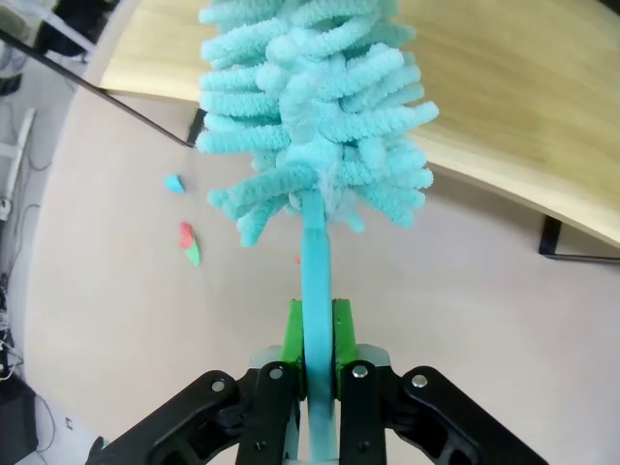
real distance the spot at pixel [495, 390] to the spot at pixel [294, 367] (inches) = 13.1
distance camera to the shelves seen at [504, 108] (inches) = 6.6
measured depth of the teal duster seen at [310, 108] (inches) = 3.6
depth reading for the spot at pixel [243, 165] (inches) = 13.5
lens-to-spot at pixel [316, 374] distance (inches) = 4.3
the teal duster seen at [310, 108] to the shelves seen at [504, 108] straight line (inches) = 5.5
